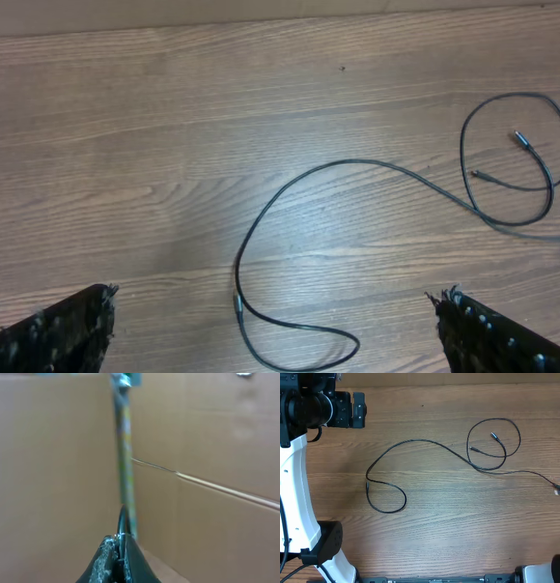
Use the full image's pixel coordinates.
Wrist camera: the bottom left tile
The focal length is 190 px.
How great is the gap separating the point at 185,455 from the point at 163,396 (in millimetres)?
176

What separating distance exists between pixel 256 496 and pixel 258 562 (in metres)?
0.173

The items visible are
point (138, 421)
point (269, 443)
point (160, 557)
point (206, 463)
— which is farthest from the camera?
point (160, 557)

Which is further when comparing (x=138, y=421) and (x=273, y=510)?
(x=138, y=421)

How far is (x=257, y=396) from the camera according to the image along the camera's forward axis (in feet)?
1.285

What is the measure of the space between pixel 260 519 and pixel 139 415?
43.6 centimetres

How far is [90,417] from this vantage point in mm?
473

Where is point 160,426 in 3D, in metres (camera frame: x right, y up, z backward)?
(0.059, 0.155, -0.573)

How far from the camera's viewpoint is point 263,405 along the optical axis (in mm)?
390

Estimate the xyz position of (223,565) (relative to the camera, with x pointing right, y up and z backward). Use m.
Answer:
(0.239, -0.251, -0.564)

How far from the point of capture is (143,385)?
0.571 metres

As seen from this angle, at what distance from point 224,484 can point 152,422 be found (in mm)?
272

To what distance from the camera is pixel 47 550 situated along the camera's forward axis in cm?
47.8

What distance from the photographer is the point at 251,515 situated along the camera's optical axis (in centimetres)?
46.9

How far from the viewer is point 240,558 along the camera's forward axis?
0.522m

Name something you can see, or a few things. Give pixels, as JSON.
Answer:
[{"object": "thin cable", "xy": [125, 460]}]

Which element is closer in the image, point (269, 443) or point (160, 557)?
point (269, 443)

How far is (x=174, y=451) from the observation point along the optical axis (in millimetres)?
565
